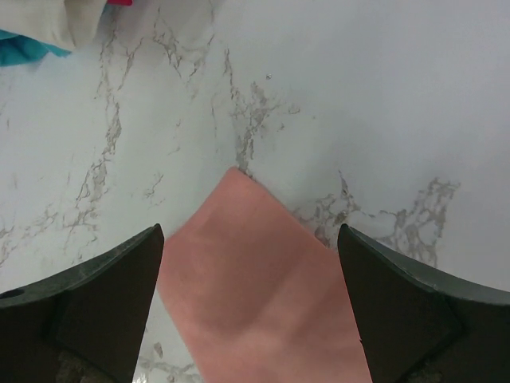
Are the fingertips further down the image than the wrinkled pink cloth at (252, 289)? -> No.
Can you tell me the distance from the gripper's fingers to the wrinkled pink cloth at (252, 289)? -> 0.043 m.
